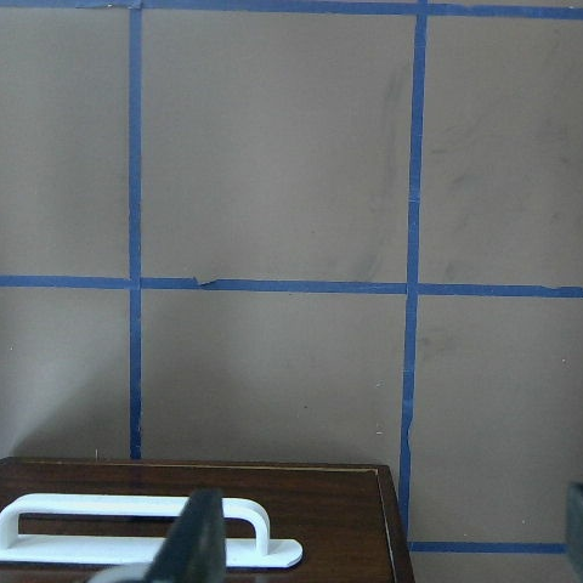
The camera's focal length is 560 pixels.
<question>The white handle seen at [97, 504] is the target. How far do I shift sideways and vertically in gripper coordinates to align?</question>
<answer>16.7 cm left, 8.8 cm down</answer>
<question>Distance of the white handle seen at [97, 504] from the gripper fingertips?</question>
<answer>25.8 cm</answer>
